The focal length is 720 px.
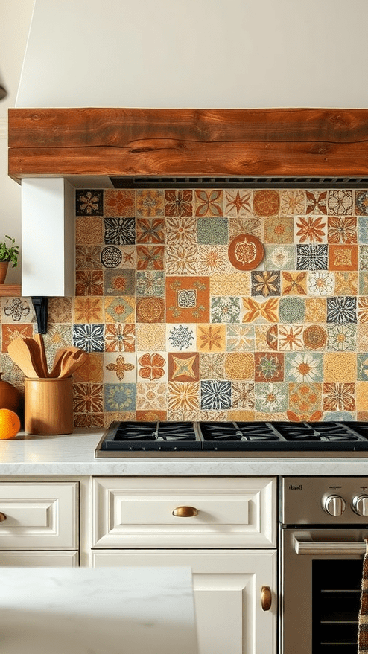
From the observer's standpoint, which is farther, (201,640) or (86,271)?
(86,271)

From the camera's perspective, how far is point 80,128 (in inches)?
91.0

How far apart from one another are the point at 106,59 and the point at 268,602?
1778 mm

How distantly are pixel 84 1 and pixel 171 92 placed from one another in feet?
1.41

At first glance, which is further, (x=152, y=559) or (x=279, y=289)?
(x=279, y=289)

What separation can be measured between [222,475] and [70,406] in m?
0.72

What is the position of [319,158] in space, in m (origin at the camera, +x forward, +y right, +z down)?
(2.31, 0.44, -0.55)

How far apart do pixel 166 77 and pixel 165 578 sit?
66.7 inches

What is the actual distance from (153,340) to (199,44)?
1071mm

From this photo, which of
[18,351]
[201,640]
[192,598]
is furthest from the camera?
[18,351]

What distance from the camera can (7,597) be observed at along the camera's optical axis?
1075 millimetres

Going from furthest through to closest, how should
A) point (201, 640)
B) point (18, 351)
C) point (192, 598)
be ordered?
1. point (18, 351)
2. point (201, 640)
3. point (192, 598)

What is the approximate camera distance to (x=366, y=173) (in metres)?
2.31

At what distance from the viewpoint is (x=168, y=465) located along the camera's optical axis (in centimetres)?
211

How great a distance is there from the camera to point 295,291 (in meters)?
2.73

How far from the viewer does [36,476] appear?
2.14m

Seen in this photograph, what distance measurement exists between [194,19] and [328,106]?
1.74ft

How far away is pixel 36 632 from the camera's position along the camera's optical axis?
94 cm

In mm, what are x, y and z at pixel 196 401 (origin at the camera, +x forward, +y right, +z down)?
(2744, 47, 286)

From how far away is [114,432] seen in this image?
240 cm

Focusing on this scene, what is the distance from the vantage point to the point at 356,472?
2.11 metres

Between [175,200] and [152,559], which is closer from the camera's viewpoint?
[152,559]

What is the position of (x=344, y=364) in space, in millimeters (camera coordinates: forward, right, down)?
(2732, 613, 142)
